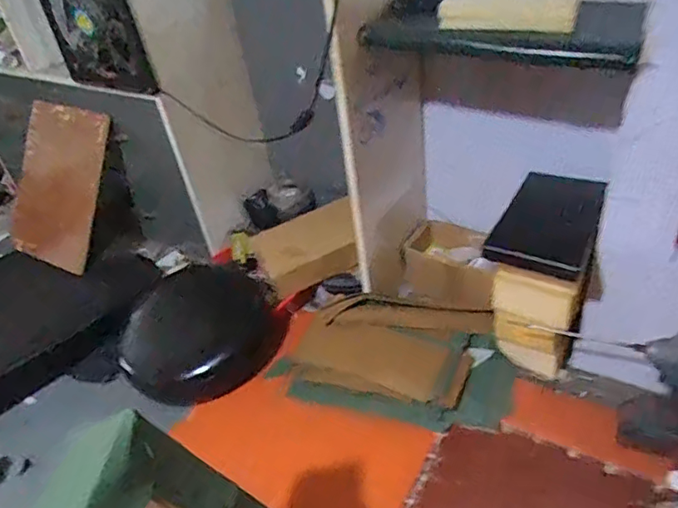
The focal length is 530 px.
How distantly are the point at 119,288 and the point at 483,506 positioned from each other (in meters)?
1.036

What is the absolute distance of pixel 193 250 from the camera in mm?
1512

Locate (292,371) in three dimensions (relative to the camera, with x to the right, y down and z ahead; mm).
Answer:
(-98, 251, 1144)

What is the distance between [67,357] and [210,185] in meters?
0.504

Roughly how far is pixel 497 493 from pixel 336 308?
19.25 inches

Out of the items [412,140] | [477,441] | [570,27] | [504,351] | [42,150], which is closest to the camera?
[570,27]

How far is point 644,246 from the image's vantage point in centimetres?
86.9

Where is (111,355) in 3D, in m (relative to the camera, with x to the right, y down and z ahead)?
(-0.495, 0.222, 1.196)

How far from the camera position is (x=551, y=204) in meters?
1.087

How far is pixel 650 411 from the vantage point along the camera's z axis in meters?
0.928

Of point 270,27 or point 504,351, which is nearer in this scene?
point 504,351

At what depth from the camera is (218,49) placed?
4.190 ft

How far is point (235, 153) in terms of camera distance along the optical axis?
1.363 m

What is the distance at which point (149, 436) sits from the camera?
0.560 m

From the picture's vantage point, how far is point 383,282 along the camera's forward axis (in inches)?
49.64

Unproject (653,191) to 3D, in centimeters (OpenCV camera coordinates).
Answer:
(51.8, -10.3, 83.8)

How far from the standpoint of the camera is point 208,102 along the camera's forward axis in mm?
1270

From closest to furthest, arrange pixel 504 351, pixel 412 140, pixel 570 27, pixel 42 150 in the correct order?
pixel 570 27
pixel 504 351
pixel 412 140
pixel 42 150

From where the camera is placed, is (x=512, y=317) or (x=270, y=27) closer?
(x=512, y=317)

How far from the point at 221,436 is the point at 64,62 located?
94.8 cm

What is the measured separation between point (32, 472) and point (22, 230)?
2.190 feet

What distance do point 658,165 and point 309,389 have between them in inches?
30.00

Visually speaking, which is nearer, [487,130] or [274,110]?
[487,130]
